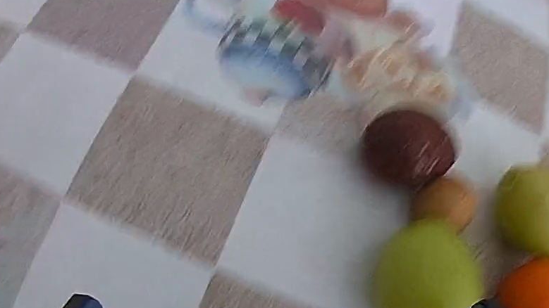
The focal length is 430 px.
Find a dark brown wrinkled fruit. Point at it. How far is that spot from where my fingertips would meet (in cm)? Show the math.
Where the fingertips would meet: at (280, 284), depth ≈ 13.1 cm
Dark brown wrinkled fruit: at (405, 148), depth ≈ 16.0 cm
Forward = object depth - fingertip depth = 16.0 - 13.1 = 2.9 cm
Right of the fingertips ≈ 4.8 cm
Down from the fingertips ≈ -4.4 cm
Total distance = √(forward² + right² + down²) = √(2.9² + 4.8² + (-4.4)²) = 7.1 cm
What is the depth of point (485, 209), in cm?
18.6
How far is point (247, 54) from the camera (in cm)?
18.9
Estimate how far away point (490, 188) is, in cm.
19.0
